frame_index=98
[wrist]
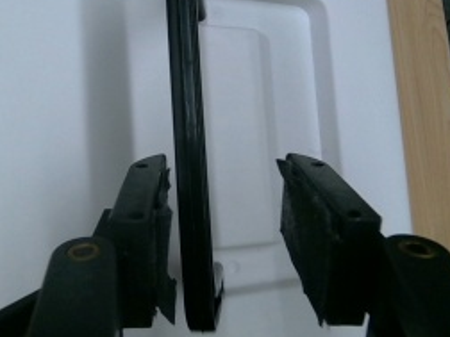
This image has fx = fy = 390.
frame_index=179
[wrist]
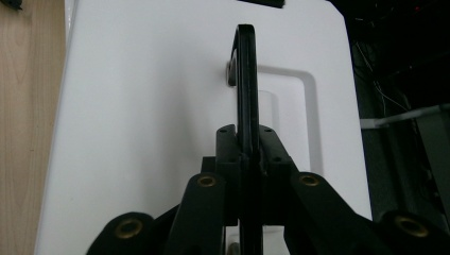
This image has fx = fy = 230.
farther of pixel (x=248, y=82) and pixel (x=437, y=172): Pixel (x=437, y=172).
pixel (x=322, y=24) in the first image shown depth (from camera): 0.313 m.
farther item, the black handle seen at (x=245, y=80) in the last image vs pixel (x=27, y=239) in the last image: Pixel (x=27, y=239) in the last image.
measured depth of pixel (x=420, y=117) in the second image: 1.237 m.
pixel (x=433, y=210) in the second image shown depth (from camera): 1.504 m.
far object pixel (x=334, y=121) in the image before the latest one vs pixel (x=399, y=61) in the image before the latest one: Pixel (x=399, y=61) in the image before the latest one.
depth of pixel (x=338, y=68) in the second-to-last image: 0.316 m.
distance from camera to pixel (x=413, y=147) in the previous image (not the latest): 0.367 m.
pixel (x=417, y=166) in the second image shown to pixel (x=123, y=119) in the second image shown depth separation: 1.415 m.
